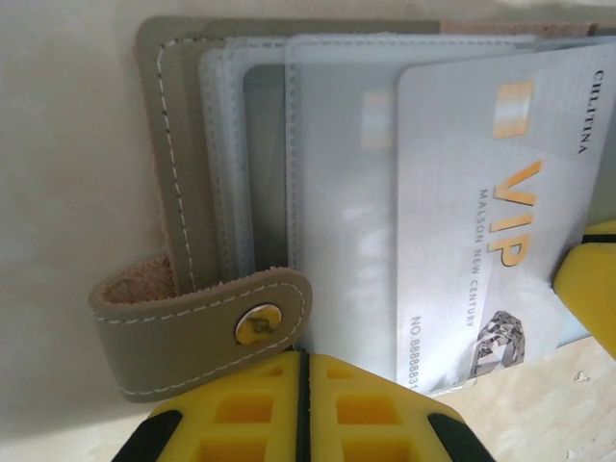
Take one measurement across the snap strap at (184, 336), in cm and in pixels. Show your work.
Actual span: about 3.8 cm
Opposite edges: (102, 343), (302, 327)
Span in the image = sqrt((302 - 102)^2 + (343 - 327)^2) = 201 px
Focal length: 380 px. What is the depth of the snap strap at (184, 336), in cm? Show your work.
Depth = focal length * actual span / span in the image = 380 * 3.8 / 201 = 7.2 cm
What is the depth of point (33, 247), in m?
0.069
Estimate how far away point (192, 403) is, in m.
0.066
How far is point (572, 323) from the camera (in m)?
0.131
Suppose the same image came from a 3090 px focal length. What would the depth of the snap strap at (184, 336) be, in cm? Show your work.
Depth = focal length * actual span / span in the image = 3090 * 3.8 / 201 = 58.4 cm
